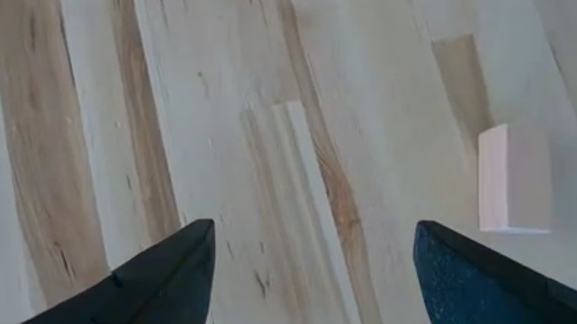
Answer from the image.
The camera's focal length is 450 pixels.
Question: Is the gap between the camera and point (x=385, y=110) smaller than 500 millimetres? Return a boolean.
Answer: True

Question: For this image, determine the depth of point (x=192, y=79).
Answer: 271 millimetres

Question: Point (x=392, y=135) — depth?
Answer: 276 millimetres

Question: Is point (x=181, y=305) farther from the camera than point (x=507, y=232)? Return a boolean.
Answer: False

